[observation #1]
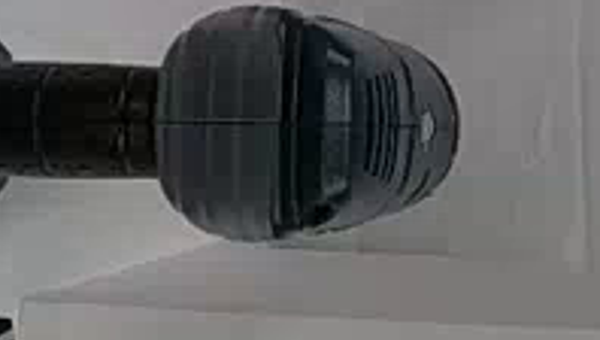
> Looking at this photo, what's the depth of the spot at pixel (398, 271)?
442mm.
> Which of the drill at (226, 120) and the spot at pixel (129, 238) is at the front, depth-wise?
The drill at (226, 120).
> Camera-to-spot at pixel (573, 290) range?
373mm.
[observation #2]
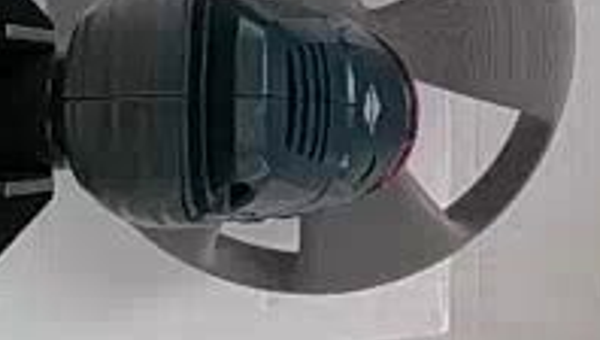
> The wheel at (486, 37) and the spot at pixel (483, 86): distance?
27mm.
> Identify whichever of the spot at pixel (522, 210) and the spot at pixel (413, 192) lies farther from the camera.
The spot at pixel (522, 210).
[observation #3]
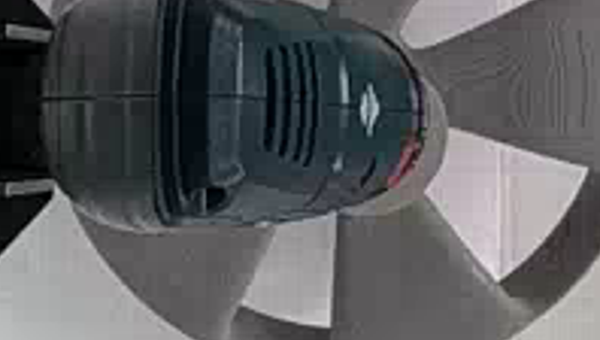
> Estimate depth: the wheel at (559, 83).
290mm.
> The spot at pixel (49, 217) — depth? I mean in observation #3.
396mm.
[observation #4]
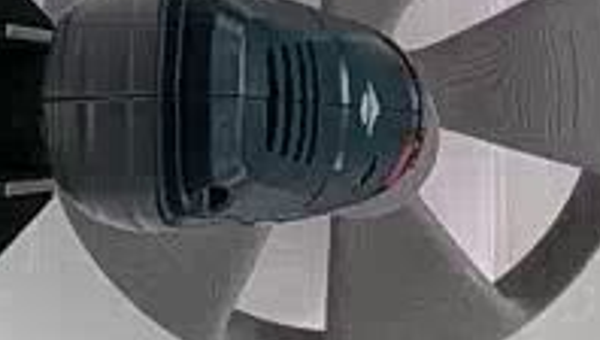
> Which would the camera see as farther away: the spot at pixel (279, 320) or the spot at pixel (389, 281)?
The spot at pixel (279, 320).
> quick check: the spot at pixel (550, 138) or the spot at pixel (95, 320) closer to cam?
The spot at pixel (550, 138).
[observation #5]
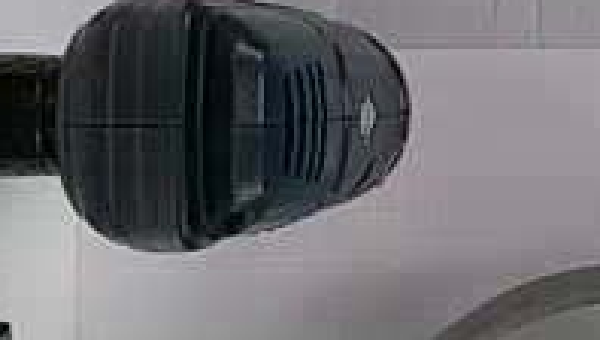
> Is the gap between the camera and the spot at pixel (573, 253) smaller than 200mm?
No.
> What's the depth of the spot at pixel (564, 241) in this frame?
351mm.
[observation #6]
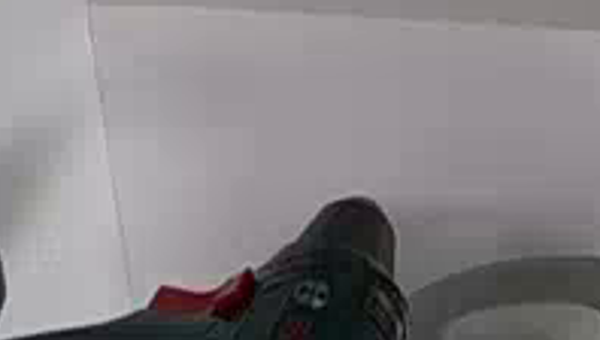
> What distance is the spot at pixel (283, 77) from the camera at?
368mm.
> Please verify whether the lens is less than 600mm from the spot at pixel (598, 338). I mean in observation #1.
Yes.
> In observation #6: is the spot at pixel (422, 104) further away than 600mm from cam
No.
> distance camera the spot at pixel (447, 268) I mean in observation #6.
426mm.
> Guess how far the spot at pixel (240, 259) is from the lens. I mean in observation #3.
332mm.
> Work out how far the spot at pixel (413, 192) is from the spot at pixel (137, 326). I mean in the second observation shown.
241mm.
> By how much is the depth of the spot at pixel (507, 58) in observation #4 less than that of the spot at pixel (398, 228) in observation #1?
547mm.
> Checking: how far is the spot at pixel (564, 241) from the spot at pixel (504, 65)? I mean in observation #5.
99mm.
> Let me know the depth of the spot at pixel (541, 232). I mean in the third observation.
1067mm.
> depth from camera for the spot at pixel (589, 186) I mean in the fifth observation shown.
348mm.
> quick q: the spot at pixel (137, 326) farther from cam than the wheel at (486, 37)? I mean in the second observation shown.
Yes.
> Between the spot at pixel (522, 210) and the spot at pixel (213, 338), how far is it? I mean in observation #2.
798mm.
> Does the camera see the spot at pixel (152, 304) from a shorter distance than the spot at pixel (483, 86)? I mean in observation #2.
No.
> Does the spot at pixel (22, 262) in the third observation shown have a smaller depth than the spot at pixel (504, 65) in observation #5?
No.
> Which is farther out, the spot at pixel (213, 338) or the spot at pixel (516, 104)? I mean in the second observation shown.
The spot at pixel (213, 338).
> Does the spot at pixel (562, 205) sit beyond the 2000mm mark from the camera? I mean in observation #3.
No.
